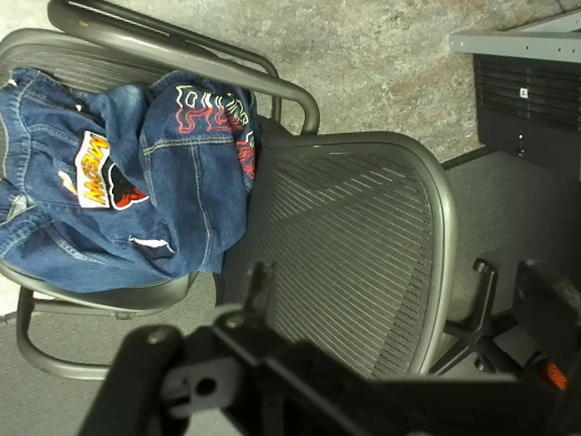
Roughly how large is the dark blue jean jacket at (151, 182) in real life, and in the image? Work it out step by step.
True size ≈ 42.6 cm
Edge pixels: (4, 175), (250, 188)
Size in the image = √((250 - 4)² + (188 - 175)²) = 246 px
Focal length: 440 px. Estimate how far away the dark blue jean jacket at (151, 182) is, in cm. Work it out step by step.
Depth = focal length · true size / size in the image = 440 · 42.6 / 246 = 76.2 cm
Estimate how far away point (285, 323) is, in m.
0.689
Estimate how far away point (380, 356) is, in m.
0.557
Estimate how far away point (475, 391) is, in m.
0.092
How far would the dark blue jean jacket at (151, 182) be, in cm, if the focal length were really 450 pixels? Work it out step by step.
Depth = focal length · true size / size in the image = 450 · 42.6 / 246 = 77.9 cm
